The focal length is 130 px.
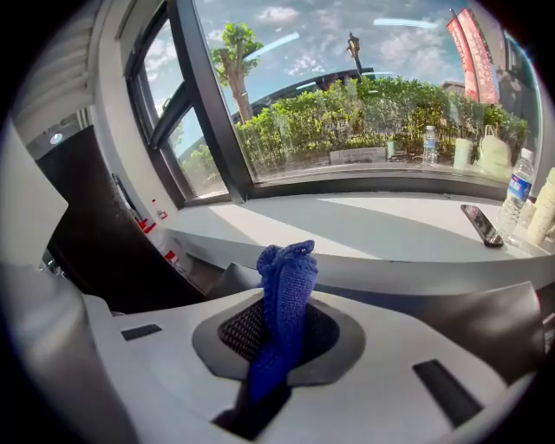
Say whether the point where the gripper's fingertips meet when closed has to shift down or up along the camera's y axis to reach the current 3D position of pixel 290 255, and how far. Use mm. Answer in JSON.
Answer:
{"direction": "up", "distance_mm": 34}

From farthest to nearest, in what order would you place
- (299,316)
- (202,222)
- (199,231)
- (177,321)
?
1. (202,222)
2. (199,231)
3. (299,316)
4. (177,321)

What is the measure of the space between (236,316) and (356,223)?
0.33m

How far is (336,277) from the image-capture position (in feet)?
0.93

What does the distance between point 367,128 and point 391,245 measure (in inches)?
16.36

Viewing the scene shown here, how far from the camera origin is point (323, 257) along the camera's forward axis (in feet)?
0.88

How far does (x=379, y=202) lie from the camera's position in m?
0.34

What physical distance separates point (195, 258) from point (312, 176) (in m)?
1.08

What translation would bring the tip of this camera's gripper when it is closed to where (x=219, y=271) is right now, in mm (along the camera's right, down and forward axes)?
(-427, 275, 735)

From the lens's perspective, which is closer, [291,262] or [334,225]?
[291,262]

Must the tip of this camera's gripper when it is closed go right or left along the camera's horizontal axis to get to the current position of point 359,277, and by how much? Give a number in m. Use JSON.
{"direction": "right", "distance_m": 0.178}

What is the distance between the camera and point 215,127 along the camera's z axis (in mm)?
453

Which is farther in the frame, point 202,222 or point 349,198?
point 202,222

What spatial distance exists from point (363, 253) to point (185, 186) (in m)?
1.41

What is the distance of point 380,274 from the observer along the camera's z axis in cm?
22.5

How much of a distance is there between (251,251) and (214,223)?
0.28 metres

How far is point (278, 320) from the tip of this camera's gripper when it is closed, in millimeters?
32

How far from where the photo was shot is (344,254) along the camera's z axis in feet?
0.81

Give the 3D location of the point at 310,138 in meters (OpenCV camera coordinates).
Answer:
(0.115, -0.345, 0.461)

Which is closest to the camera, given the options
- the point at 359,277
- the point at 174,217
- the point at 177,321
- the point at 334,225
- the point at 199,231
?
the point at 177,321

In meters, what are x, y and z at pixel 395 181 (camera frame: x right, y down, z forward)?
(0.382, -0.146, 0.347)

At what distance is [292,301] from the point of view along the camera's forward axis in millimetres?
78

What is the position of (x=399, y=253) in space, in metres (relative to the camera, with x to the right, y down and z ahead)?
(0.227, 0.055, 0.201)

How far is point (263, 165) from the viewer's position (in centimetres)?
62.0

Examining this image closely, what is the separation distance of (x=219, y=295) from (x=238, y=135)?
26.78 inches

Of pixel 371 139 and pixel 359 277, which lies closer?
pixel 359 277

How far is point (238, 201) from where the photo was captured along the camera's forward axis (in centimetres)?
65.1
